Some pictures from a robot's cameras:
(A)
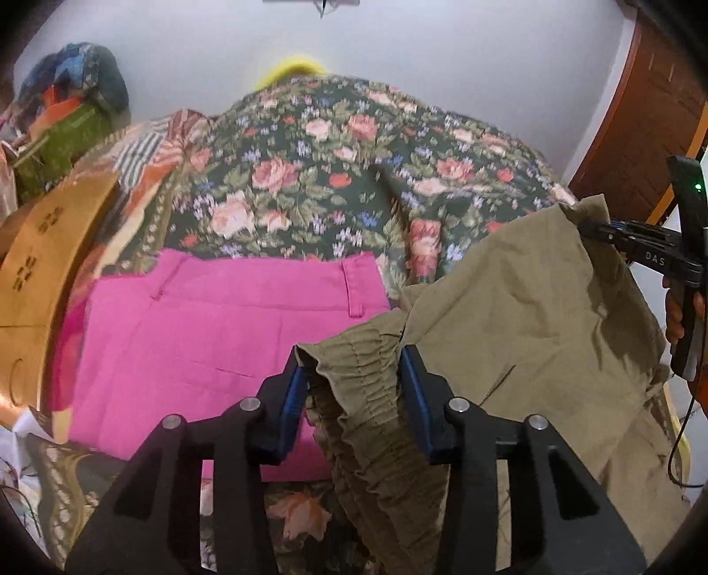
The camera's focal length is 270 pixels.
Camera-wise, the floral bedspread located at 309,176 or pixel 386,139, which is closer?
The floral bedspread located at 309,176.
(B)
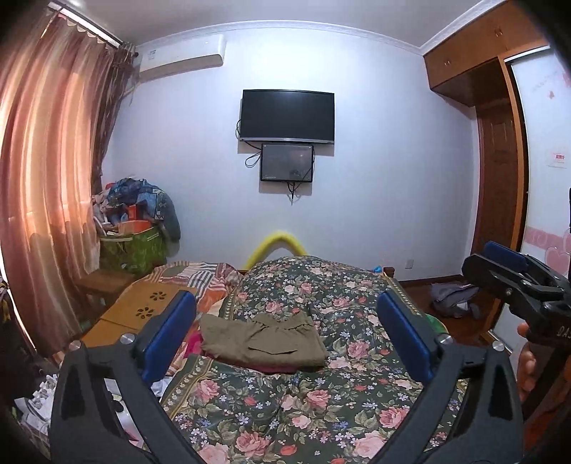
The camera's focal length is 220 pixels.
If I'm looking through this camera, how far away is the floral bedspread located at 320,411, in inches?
11.7 inches.
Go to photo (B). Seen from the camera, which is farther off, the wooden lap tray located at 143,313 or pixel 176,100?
Pixel 176,100.
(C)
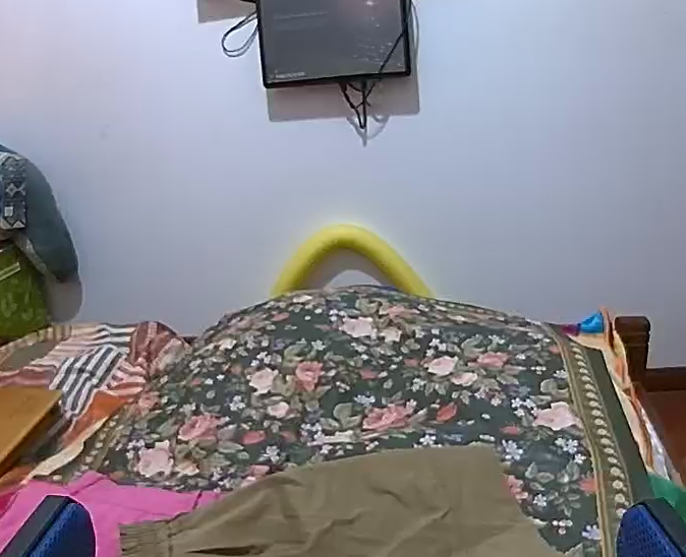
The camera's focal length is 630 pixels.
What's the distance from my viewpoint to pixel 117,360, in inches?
48.4 inches.
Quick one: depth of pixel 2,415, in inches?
37.6 inches.
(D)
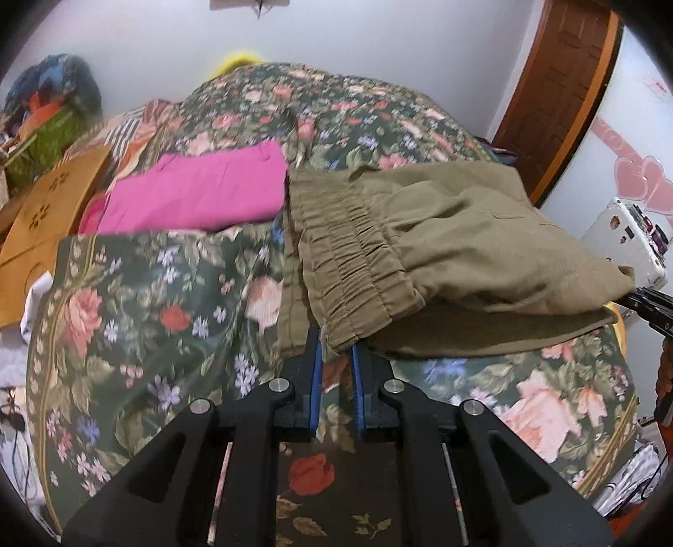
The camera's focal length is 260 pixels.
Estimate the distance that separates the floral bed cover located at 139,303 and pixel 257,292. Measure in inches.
3.8 inches.
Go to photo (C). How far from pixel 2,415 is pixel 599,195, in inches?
61.2 inches.
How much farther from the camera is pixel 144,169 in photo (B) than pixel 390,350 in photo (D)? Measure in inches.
58.1 inches.
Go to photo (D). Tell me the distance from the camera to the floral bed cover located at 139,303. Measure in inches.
6.0 inches.
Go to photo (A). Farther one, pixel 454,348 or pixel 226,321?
Pixel 226,321.
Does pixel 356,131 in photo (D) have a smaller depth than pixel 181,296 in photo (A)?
Nope.
